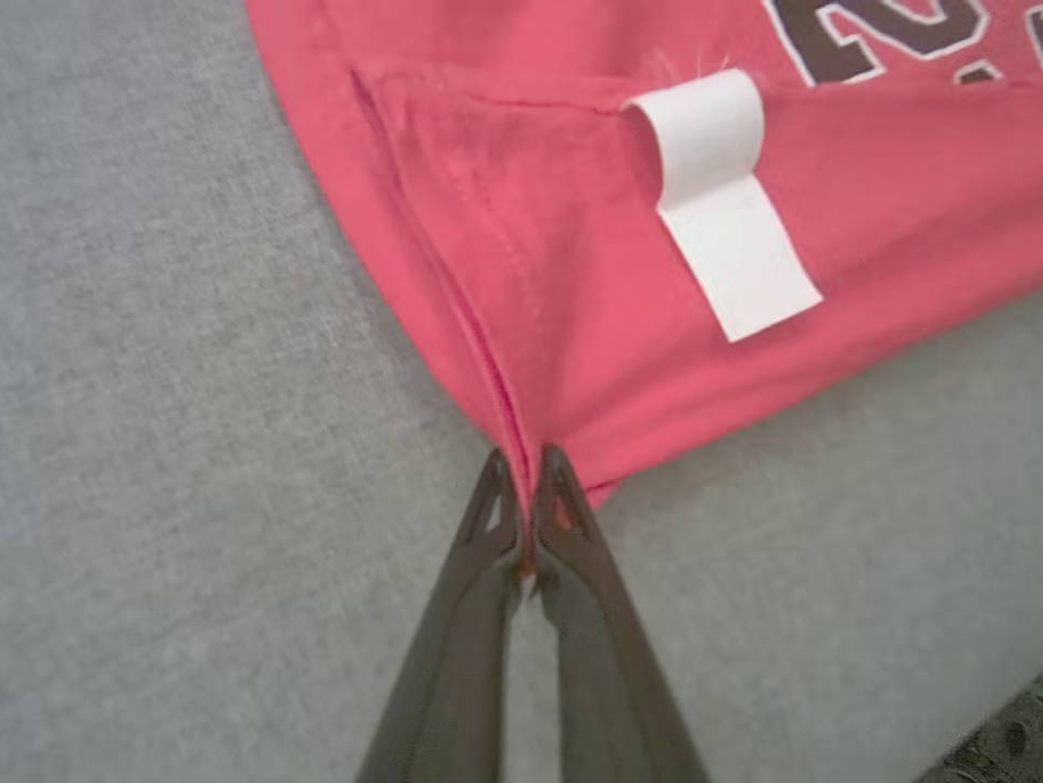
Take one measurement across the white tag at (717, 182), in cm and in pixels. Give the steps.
Actual size ≈ 5.4 cm
Endpoints: (687, 82), (762, 329)
Size in pixels = √((762 − 687)² + (329 − 82)²) = 258 px
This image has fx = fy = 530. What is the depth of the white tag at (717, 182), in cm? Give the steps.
Depth = focal length × actual size ÷ size in pixels = 530 × 5.4 ÷ 258 = 11.1 cm
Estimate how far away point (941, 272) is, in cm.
14.0
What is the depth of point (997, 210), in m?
0.143
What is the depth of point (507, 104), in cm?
11.9
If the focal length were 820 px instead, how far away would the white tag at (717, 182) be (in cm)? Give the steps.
Depth = focal length × actual size ÷ size in pixels = 820 × 5.4 ÷ 258 = 17.2 cm
